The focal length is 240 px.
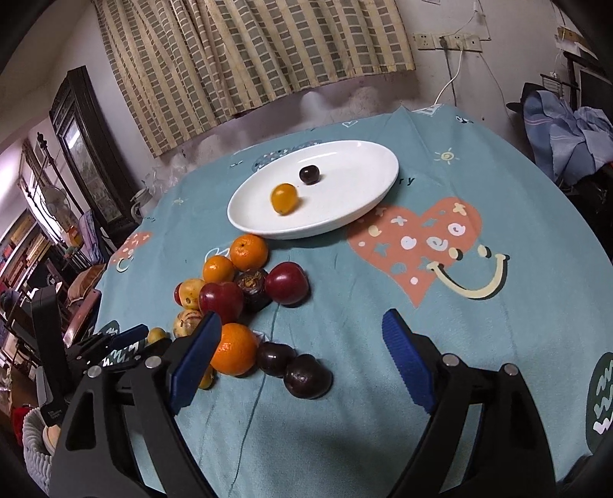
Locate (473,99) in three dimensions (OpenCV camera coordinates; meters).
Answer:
(0.794, -0.702, 0.705)

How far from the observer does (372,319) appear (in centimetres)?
17.7

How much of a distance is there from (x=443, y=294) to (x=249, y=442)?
0.192 m

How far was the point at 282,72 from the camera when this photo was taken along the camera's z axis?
0.778 metres

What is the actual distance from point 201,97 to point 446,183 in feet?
3.553

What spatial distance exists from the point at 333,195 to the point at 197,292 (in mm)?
220

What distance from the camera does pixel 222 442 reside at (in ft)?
0.437

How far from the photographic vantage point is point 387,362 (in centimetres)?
14.7

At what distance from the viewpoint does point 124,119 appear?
103.5 centimetres

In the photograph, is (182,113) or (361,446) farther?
(182,113)

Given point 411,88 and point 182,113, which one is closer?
point 411,88

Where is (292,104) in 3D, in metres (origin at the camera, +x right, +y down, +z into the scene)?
(-0.051, -0.687, 0.958)

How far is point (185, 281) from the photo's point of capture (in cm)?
24.0

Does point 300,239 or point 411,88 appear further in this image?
point 411,88

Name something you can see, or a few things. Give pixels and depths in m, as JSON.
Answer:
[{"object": "teal patterned cloth", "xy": [383, 287], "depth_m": 0.196}, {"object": "white oval plate", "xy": [364, 207], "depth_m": 0.235}, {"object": "small orange-yellow fruit", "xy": [284, 198], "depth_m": 0.317}, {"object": "dark plum", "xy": [308, 174], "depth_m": 0.358}]

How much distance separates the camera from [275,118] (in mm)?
1019

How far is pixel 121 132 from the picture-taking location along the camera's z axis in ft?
3.622

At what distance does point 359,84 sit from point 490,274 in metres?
1.028
